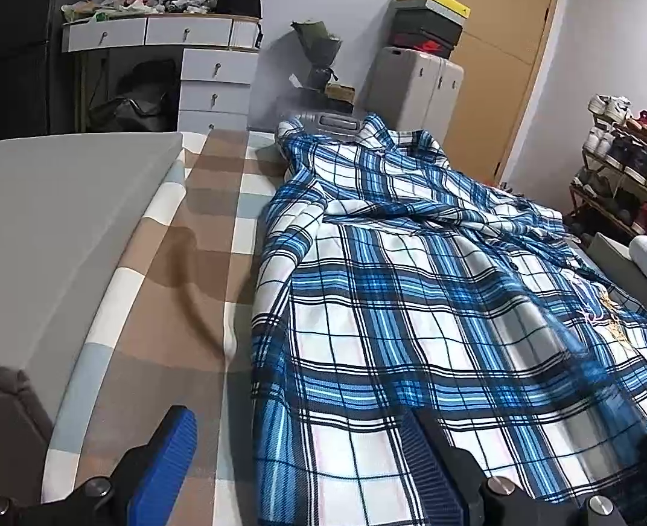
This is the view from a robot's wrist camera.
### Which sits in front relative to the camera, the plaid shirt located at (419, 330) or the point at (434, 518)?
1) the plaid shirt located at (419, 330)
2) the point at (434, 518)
2

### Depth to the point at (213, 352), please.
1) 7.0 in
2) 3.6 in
1

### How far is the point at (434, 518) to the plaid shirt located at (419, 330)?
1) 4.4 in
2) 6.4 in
2

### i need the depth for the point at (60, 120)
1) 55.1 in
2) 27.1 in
1

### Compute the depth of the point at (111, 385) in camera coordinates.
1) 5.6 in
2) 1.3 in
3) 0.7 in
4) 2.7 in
1

